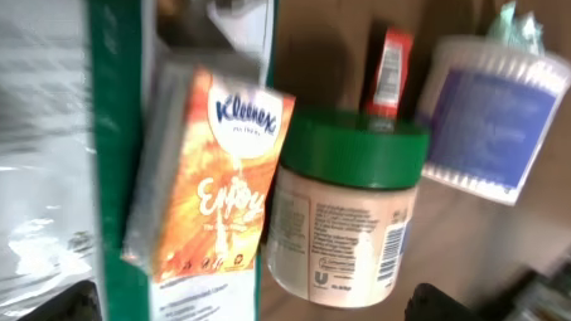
How far is point (x=555, y=10) from where the picture was taken? (in mm) A rough figure will do. Tell me briefly.
Answer: 403 mm or so.
Check which of point (x=356, y=174) and point (x=314, y=93) is farther from the camera. Tell me briefly.
Answer: The farther one is point (x=314, y=93).
Point (x=52, y=311) or point (x=255, y=82): which one is farther away from the camera? Tell me briefly.
Answer: Point (x=255, y=82) is further.
Need depth of point (x=499, y=115) from the camera. (in mm) A rough figure will do. Tell me briefly.
Answer: Depth: 233 mm.
